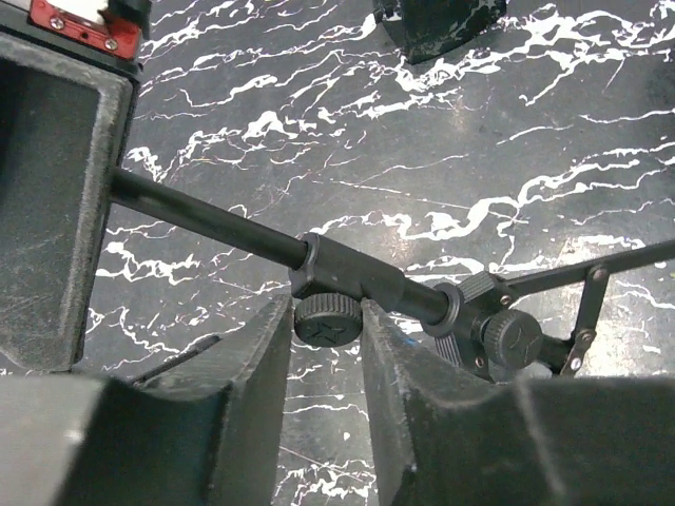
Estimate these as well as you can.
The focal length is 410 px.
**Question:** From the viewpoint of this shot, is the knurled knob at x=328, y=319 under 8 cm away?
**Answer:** no

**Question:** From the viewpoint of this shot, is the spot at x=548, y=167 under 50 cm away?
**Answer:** yes

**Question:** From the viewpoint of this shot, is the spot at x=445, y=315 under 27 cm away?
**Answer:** yes

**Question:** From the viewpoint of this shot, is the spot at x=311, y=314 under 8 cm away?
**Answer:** no

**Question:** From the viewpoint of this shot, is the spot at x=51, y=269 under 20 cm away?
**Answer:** yes

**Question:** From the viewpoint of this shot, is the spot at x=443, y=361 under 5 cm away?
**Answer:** no

